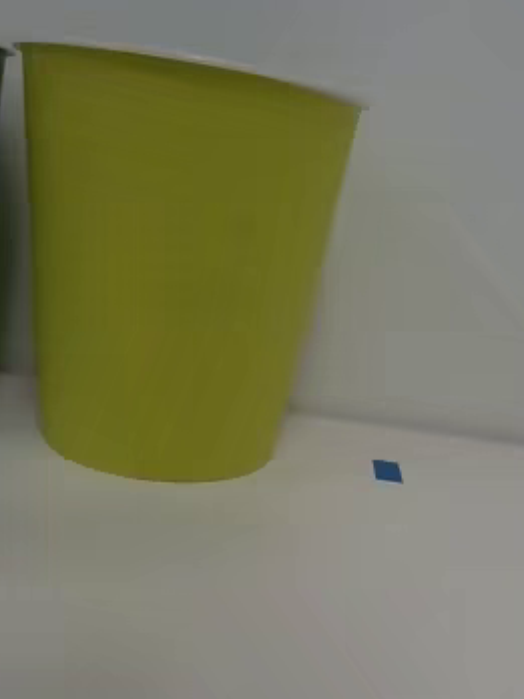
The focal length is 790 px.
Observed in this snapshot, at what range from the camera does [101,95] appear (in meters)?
0.407

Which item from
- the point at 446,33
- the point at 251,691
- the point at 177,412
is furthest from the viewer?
the point at 446,33

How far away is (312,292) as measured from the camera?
50.4cm

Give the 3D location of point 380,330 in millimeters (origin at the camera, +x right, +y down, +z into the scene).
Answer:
(93, -14, 625)

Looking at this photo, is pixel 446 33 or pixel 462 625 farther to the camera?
pixel 446 33

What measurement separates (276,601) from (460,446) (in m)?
0.305

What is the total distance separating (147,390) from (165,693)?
0.203m

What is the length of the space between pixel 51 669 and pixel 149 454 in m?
0.188

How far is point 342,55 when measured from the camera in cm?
56.8

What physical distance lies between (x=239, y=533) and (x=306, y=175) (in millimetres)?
197

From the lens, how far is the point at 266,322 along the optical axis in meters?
0.466

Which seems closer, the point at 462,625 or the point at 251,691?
the point at 251,691

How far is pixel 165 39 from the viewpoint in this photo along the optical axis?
564 millimetres

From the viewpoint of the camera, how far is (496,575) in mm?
410

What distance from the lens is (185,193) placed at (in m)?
0.418

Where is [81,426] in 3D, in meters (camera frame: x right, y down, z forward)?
(-0.108, 0.047, 0.472)

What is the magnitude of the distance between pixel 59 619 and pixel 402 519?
0.226 metres

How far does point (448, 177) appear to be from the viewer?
1.942 ft

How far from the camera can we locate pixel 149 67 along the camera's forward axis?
397mm

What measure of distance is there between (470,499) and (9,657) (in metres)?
0.325

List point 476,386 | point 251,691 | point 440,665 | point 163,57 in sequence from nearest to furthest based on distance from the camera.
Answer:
point 251,691 < point 440,665 < point 163,57 < point 476,386

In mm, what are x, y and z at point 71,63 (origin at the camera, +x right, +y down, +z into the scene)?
(-93, -138, 410)

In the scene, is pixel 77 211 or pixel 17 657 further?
pixel 77 211
